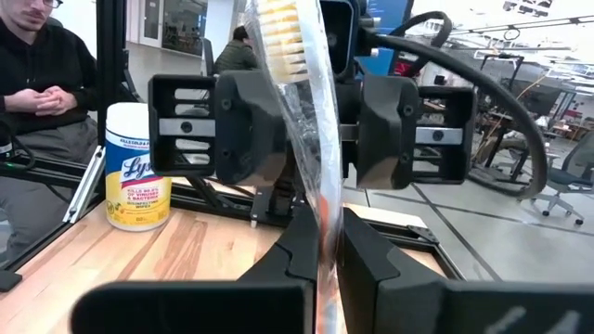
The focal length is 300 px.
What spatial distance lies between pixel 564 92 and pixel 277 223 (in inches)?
213.16

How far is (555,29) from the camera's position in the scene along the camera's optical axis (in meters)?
4.299

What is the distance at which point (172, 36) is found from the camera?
499.8 centimetres

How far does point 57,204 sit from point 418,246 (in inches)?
37.07

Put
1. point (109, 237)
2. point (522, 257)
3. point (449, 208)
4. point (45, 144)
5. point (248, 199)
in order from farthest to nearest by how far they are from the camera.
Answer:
point (449, 208), point (522, 257), point (45, 144), point (248, 199), point (109, 237)

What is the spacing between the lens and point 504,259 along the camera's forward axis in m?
2.489

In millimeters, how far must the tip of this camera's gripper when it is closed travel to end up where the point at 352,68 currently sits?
116

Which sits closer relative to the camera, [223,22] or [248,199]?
[248,199]

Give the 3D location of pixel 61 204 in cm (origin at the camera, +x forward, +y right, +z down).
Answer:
(80.2, -63.3, 9.9)

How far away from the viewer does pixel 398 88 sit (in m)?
0.155

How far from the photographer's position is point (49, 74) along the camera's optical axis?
1.131 m

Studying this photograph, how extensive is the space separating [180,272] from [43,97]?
3.471ft

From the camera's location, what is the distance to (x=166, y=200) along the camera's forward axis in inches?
22.16

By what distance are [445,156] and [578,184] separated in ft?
15.445

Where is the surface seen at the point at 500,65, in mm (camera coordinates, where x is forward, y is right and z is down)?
(4560, 3102, -1559)

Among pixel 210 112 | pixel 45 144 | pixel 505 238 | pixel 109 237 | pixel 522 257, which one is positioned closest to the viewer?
pixel 210 112

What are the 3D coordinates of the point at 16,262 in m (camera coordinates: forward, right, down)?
(0.428, -0.402, 0.135)

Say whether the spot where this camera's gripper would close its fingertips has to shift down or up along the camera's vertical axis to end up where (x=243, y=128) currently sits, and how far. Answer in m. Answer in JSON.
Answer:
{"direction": "up", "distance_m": 0.038}

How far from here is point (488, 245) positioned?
265.1 cm

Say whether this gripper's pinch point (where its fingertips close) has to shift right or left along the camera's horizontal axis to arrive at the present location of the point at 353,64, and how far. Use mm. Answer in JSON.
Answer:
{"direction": "right", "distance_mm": 24}

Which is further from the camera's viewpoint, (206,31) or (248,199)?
(206,31)

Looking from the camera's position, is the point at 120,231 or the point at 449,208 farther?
the point at 449,208

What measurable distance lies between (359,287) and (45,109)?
4.671 ft

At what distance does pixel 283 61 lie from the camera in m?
0.088

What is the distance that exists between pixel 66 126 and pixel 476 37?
5419mm

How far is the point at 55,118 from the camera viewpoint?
1.170 metres

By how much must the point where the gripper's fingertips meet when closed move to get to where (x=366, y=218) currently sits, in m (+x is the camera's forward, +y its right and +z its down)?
(0.643, 0.161, 0.109)
